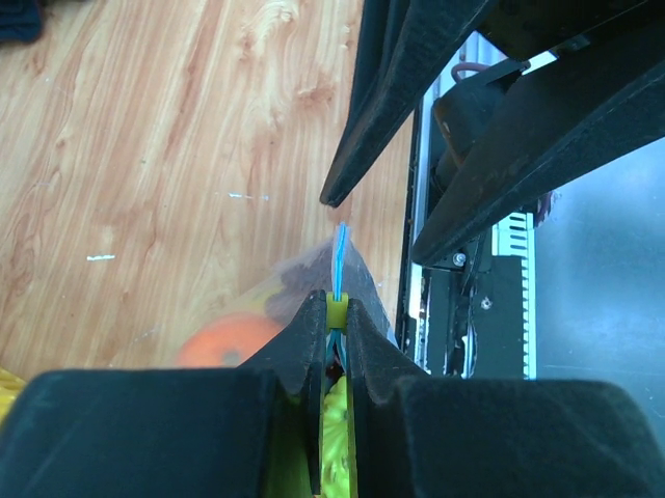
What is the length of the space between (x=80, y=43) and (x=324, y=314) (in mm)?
515

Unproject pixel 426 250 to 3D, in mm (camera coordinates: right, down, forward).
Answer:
(29, -1, 134)

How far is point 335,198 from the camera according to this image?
0.412 feet

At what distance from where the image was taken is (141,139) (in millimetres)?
431

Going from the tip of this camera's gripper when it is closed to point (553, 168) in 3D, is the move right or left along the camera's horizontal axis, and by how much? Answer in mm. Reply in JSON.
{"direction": "right", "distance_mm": 57}

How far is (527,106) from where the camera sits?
12.3cm

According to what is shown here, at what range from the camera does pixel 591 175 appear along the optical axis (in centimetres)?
45.6

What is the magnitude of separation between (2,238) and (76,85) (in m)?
0.182

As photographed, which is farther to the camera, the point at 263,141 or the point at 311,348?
the point at 263,141

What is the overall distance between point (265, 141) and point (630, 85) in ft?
1.277

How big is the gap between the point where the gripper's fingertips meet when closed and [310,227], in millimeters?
273

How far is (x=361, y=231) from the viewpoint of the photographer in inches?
16.53

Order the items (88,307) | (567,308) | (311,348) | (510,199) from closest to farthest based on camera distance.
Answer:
(311,348) < (510,199) < (88,307) < (567,308)

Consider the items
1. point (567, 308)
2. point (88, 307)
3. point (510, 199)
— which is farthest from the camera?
point (567, 308)

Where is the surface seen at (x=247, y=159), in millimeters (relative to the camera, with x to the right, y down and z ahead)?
(-97, -100, 433)

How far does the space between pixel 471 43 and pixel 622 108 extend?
47.1cm

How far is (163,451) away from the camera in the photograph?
3.0 cm

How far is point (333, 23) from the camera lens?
491 mm

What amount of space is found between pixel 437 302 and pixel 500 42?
29.9cm

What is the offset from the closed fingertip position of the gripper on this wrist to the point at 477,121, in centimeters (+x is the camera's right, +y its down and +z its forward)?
(10.7, -11.9, 16.2)

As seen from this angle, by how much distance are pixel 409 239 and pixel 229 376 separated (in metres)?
0.399

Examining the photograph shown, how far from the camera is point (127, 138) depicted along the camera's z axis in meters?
0.430

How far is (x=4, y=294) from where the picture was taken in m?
0.378

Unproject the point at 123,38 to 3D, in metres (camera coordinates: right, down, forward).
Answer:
(-0.250, -0.248, 0.463)

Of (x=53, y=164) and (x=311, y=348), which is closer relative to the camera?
(x=311, y=348)

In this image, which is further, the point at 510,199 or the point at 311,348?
the point at 510,199

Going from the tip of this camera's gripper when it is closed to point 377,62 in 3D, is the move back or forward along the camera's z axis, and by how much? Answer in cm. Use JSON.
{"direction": "back", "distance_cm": 2.2}
